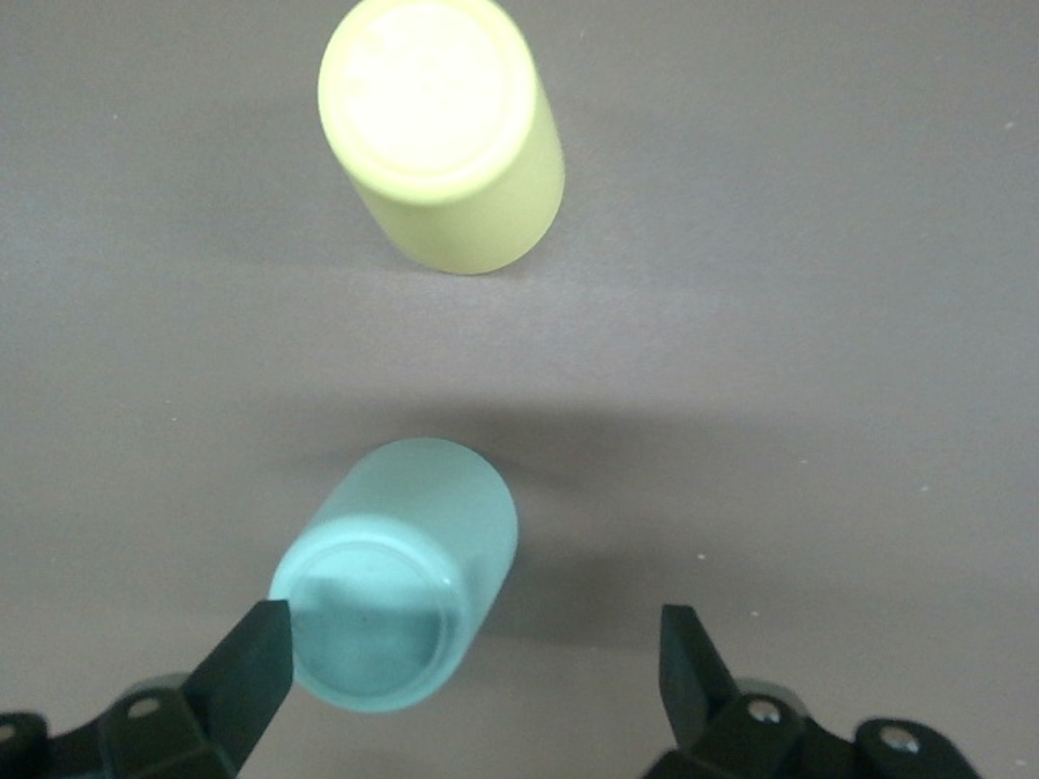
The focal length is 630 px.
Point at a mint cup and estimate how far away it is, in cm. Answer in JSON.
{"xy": [400, 594], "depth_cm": 15.7}
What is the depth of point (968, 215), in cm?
23.5
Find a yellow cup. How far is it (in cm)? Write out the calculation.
Pixel: (442, 132)
Edge pixels: (341, 164), (544, 96)
Size in pixels = sqrt((544 - 341)^2 + (164 - 96)^2) = 214 px
True size: about 5.6 cm
Depth = focal length * true size / size in pixels = 630 * 5.6 / 214 = 16.5 cm
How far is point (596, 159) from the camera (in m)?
0.238
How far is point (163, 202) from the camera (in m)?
0.244
